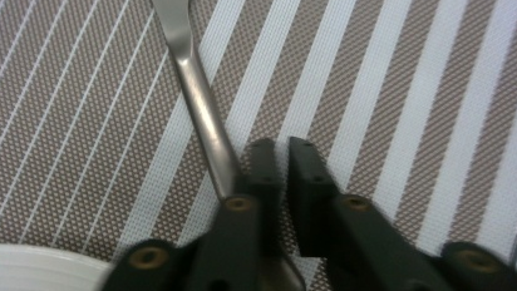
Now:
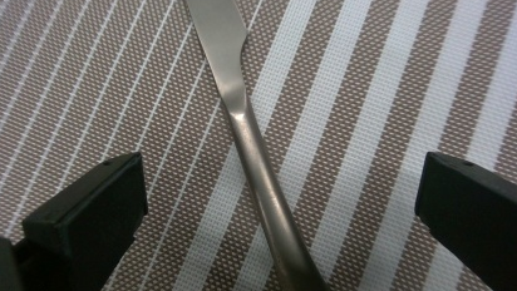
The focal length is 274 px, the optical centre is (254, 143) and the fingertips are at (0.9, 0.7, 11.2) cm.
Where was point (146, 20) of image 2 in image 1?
out of view
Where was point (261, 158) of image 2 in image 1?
[206, 103]
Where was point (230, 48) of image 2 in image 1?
out of view
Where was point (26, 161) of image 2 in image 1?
out of view
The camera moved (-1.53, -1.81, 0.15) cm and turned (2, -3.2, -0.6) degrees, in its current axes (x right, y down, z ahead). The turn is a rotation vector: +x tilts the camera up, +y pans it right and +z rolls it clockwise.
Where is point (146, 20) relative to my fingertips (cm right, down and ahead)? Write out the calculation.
Same point in image 1: out of view, so can't triangulate
Depth ≈ 12.3 cm
Right of the camera = (x − centre x) × depth ÷ focal length = (146 − 254) × 12.3 ÷ 274 = -4.8 cm
Down from the camera = (y − centre y) × depth ÷ focal length = (20 − 143) × 12.3 ÷ 274 = -5.5 cm
Offset = (right, down, depth) − fingertips = (-4.8, -5.5, 12.3) − (0.9, 0.7, 11.2) = (-5.7, -6.2, 1.1) cm
Between the fingers? no
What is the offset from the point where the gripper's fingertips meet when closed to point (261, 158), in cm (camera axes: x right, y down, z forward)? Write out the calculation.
Same point in image 1: (206, 103)
Lens distortion: small
Corrected for the turn = (206, 103) rotated by (-2, 3.2, 0.6) degrees = (222, 113)
Parallax in y = 113 − 158 = -45 px
Pixels from centre = 113 − 143 = -30 px
Depth = (focal length × move down − pixels from centre × move ahead) ÷ parallax = (274 × (-1.81) − (-30) × 0.15) ÷ (-45) = (-495.94 − (-4.5)) ÷ (-45) = -491.44 ÷ (-45) = 10.9 cm
Right of the camera = (x − centre x) × depth ÷ focal length = (261 − 254) × 10.9 ÷ 274 = 0.3 cm
Down from the camera = (y − centre y) × depth ÷ focal length = (158 − 143) × 10.9 ÷ 274 = 0.6 cm
Offset = (right, down, depth) − fingertips = (0.3, 0.6, 10.9) − (0.9, 0.7, 11.2) = (-0.6, -0.1, -0.3) cm
Between the fingers? yes
